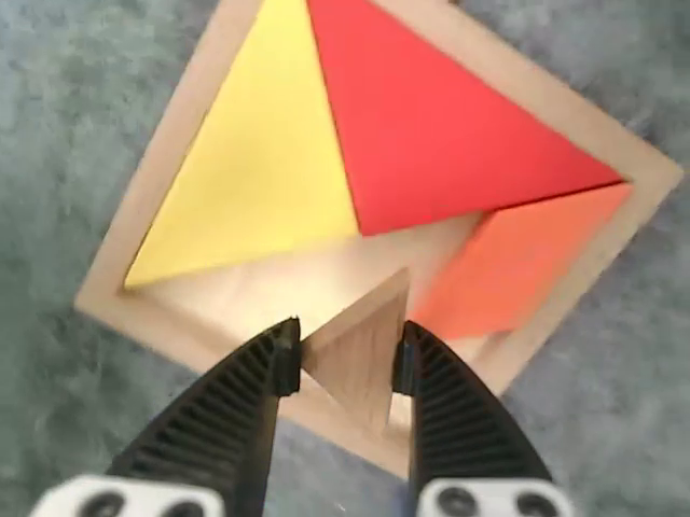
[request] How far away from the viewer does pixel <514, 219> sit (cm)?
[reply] 12.9 cm
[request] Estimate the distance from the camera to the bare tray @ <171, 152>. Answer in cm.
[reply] 12.9 cm
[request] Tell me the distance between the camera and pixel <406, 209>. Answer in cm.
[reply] 12.9 cm
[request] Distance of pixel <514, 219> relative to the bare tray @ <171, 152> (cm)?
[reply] 9.2 cm
